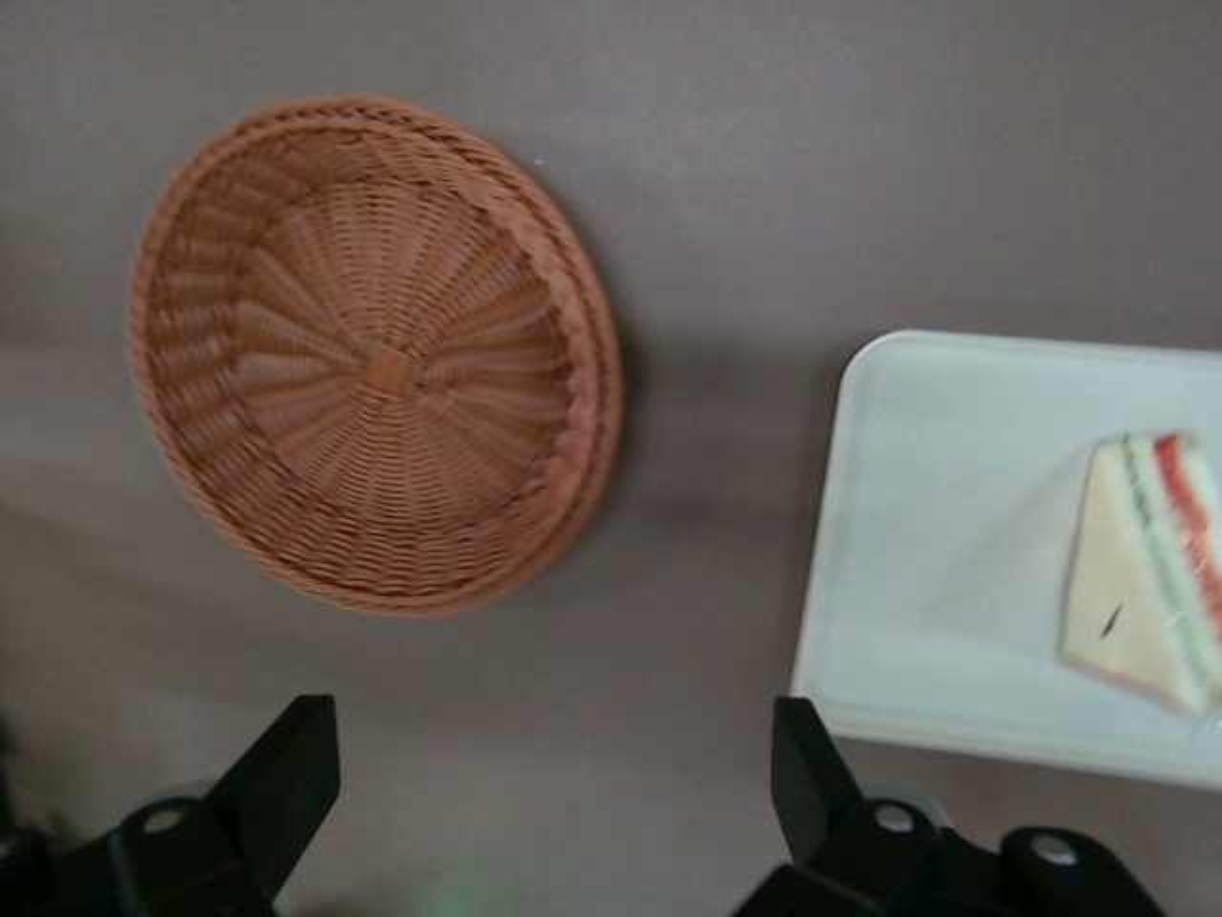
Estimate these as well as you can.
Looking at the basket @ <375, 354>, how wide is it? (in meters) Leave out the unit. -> 0.287
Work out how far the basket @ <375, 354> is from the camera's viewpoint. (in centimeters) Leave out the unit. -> 45.3
